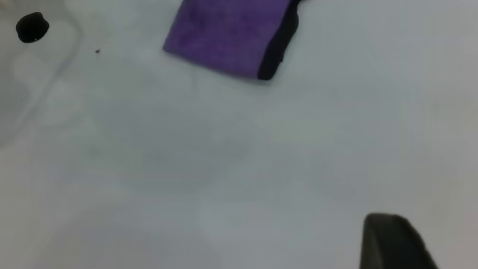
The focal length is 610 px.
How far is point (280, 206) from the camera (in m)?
0.498
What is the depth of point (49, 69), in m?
0.583
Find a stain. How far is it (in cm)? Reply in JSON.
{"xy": [31, 28], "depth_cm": 60.9}
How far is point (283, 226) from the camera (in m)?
0.490
